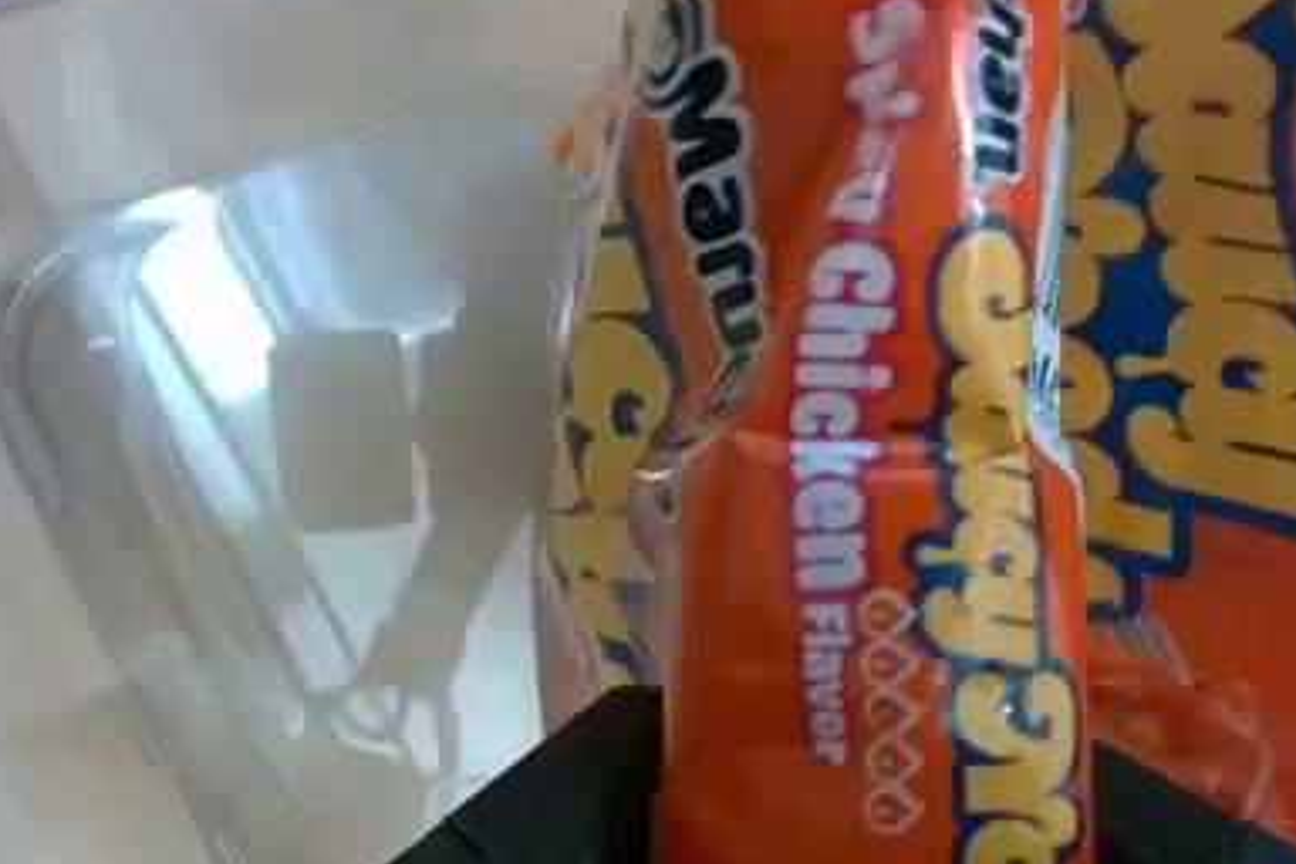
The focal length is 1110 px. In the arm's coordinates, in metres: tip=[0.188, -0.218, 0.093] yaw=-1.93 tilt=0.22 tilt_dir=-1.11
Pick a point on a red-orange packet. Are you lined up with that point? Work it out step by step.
Red-orange packet: pixel (889, 636)
Going straight down, the gripper lands at: (828, 745)
Gap right in the image ~ -0.006 m, ignoring height (the point only appears right of the landing spot because of the viewpoint)
Gap up in the image ~ 0.020 m
Image right, in the arm's axes = (cos(yaw), sin(yaw)) = (cos(-1.93), sin(-1.93)) = (-0.352, -0.936)
Image up, in the arm's axes = (-sin(yaw), cos(yaw)) = (0.936, -0.352)
Move = gap right * image right + gap up * image up = -0.006 * (-0.352, -0.936) + 0.020 * (0.936, -0.352) = (0.021, -0.001) m
New position = tip + move = (0.188, -0.218) + (0.021, -0.001) = (0.209, -0.219) m
Distance to move = sqrt(0.021**2 + (-0.001)**2) = 0.021 m
Lined up (within 0.02 m)? 0.021 >= 0.02, so no
